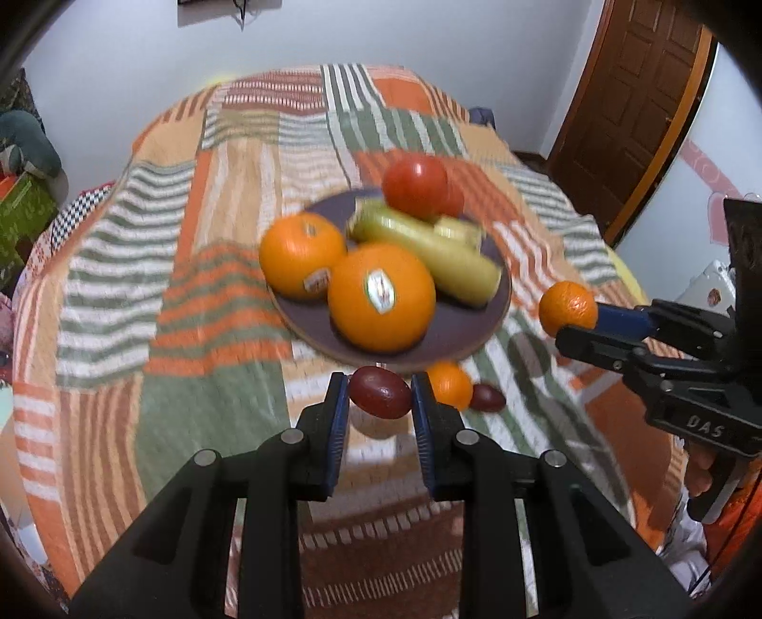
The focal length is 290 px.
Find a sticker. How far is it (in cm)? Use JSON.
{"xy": [379, 289], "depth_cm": 15.2}
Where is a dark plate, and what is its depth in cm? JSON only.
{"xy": [458, 329], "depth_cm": 20.0}
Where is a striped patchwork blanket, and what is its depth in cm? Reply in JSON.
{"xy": [155, 346], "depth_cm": 16.5}
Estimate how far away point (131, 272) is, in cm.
19.7
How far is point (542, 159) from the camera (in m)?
1.801
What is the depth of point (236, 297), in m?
0.189
